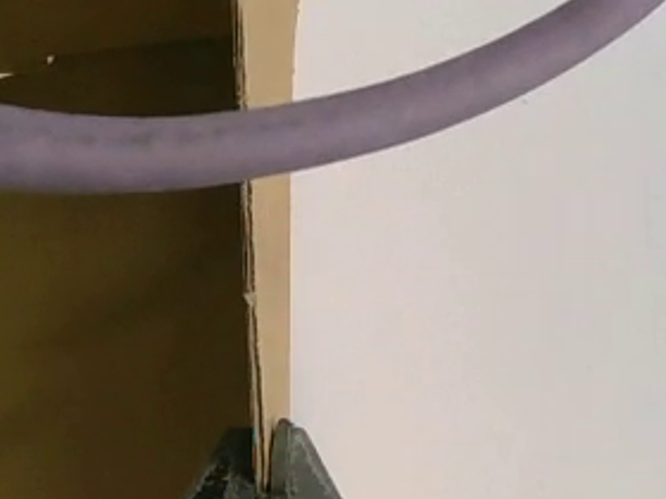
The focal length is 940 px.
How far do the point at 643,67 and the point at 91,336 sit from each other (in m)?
0.388

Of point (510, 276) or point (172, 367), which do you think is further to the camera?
point (510, 276)

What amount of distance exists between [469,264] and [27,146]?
49.2 centimetres

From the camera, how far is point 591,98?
52.0cm

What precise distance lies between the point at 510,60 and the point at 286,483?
58 mm

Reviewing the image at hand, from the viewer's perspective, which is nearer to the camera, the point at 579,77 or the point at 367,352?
the point at 579,77

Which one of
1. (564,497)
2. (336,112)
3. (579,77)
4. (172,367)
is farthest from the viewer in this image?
(564,497)

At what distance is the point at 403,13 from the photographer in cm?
53.9

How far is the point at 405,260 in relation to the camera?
574 mm

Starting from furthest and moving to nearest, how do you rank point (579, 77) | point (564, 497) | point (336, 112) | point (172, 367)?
1. point (564, 497)
2. point (579, 77)
3. point (172, 367)
4. point (336, 112)

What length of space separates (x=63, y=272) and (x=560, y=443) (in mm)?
425

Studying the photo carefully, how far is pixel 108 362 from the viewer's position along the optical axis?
0.678 feet

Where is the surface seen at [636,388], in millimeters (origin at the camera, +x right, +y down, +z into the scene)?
(177, 82, 549)

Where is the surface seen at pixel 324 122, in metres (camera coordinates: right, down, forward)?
(-0.001, -0.013, 0.101)

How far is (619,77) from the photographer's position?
513 mm

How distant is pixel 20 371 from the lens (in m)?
0.210

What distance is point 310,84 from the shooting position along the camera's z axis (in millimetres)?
565

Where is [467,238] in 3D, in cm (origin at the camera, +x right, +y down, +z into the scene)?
(7.9, -0.5, 55.9)

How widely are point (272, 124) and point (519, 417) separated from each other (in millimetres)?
507

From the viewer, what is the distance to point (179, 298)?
0.208m

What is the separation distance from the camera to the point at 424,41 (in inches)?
21.23

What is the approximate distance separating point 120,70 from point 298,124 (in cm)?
13.6
